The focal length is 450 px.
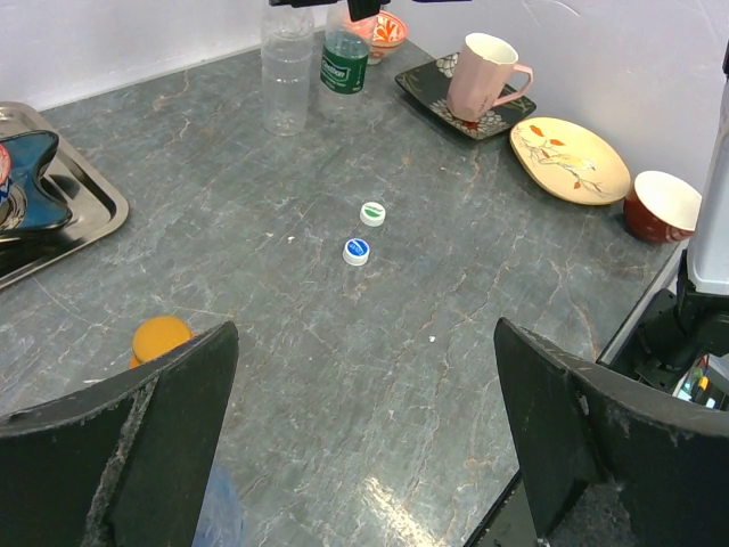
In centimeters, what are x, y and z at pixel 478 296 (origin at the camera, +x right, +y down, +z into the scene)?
(13.1, 2.7, 54.2)

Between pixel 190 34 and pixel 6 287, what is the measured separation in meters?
0.467

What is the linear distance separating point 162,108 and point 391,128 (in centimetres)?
33.2

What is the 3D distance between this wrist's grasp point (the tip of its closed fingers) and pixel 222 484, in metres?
0.301

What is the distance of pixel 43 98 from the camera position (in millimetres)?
581

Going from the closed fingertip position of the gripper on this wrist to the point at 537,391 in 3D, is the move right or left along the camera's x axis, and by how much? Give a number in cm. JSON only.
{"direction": "right", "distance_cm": 4.4}

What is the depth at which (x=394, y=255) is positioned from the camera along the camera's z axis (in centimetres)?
55.2

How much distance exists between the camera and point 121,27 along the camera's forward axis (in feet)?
1.976

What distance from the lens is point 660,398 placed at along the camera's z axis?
8.6cm

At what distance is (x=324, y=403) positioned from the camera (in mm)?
430

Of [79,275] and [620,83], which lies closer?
[79,275]

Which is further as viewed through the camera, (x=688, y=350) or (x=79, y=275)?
(x=688, y=350)

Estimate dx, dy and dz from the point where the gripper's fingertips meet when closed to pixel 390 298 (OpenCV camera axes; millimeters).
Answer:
(23, 8, 365)

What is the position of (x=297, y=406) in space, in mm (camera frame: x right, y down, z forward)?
(-70, 125, 424)

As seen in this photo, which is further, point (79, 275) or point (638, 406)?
point (79, 275)

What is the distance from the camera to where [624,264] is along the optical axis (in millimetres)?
627

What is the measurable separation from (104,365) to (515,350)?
40.6 centimetres

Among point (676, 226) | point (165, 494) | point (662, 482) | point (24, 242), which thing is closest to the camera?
point (662, 482)

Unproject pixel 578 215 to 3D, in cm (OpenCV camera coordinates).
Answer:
(31.1, -8.9, 66.7)

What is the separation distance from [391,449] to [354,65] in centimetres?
48.2

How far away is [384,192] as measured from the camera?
610 mm

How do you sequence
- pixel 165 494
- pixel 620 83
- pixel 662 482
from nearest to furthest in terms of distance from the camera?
pixel 662 482
pixel 165 494
pixel 620 83

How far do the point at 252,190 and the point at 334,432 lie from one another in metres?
0.315

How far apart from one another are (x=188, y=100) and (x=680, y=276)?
668mm

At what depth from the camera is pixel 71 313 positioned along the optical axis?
429mm

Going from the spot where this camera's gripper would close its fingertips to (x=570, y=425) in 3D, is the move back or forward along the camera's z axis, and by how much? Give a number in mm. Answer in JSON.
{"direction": "back", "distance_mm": 54}

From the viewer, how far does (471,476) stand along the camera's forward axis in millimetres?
419
